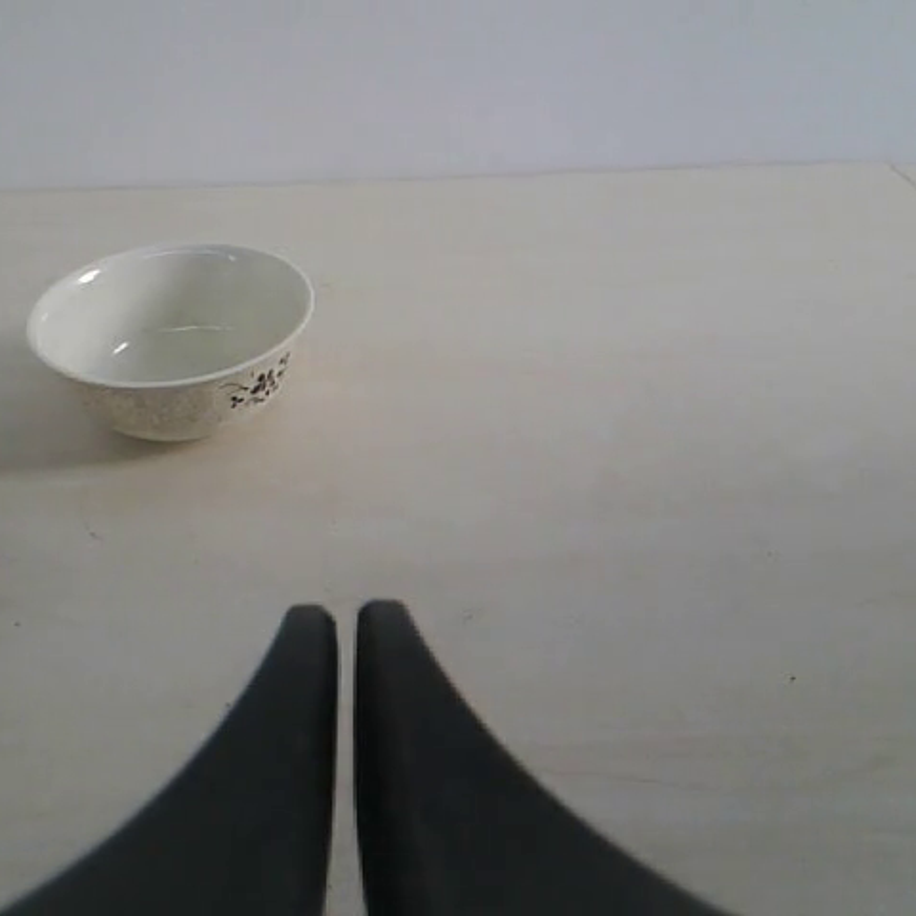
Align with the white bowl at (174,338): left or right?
left
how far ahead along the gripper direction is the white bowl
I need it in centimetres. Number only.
35.7
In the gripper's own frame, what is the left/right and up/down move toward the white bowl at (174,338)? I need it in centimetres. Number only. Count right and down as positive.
[-8.4, 5.5]
